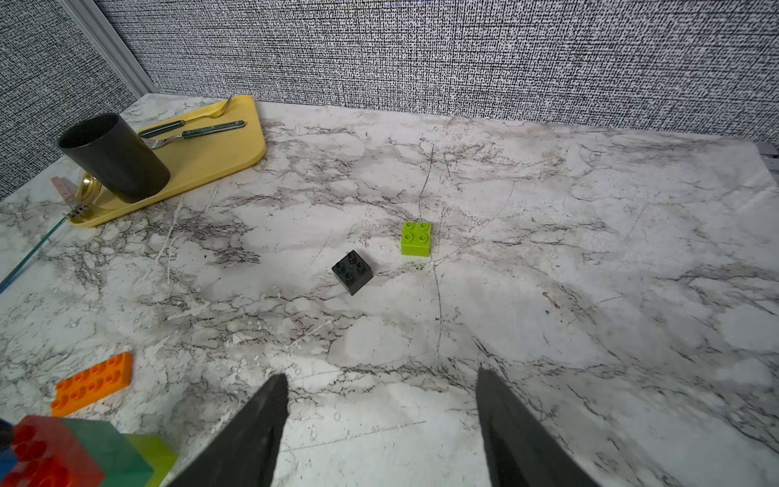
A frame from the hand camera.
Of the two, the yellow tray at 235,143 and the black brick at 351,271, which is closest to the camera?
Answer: In this photo, of the yellow tray at 235,143 and the black brick at 351,271, the one closer to the camera is the black brick.
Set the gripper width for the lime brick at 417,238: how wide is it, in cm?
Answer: To grasp the lime brick at 417,238, the gripper must open about 3.3 cm.
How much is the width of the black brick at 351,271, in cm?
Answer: In reality, the black brick at 351,271 is 3.3 cm wide.
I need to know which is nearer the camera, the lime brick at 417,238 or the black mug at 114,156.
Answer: Between the lime brick at 417,238 and the black mug at 114,156, the lens is nearest to the lime brick.
